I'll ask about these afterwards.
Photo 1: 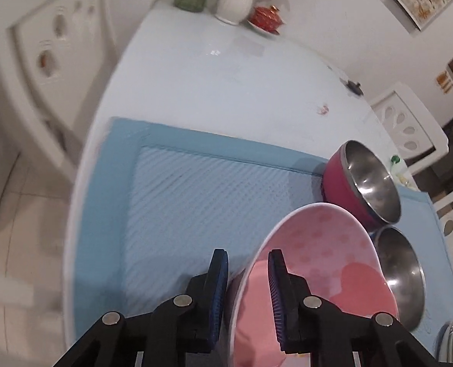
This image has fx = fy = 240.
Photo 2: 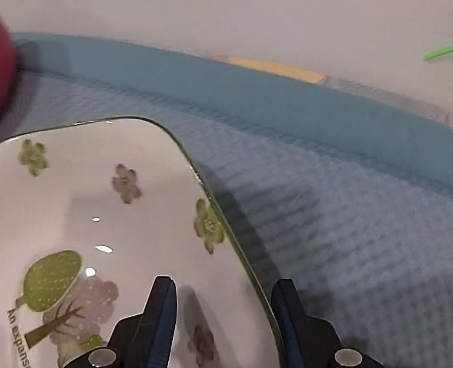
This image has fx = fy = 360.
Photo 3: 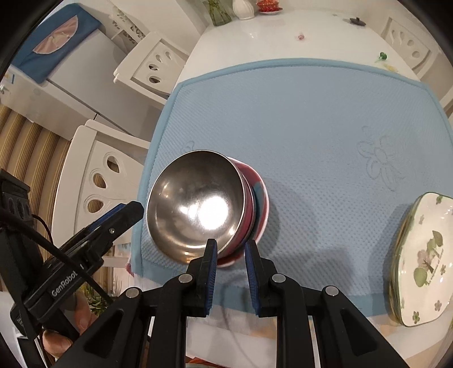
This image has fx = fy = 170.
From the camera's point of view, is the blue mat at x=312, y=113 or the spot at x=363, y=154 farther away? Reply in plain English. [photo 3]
My answer is the blue mat at x=312, y=113.

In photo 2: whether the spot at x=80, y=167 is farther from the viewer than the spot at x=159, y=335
yes

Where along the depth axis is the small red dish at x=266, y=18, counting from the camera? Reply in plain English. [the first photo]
The camera is 22.5 inches from the small red dish at x=266, y=18.

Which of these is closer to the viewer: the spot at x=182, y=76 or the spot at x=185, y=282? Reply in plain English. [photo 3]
The spot at x=185, y=282 is closest.

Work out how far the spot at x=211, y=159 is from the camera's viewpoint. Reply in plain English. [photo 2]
About 6.5 inches from the camera.

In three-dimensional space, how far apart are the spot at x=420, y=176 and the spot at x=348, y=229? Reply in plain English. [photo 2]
Straight line: 1.6 inches.

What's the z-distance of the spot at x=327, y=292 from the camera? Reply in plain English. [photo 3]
Close to 2.5 inches.

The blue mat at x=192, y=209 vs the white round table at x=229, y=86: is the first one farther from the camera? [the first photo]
no

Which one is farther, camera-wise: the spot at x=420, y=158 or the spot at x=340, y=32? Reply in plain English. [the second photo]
The spot at x=340, y=32 sits farther back.

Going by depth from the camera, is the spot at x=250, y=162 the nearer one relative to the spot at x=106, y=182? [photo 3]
yes

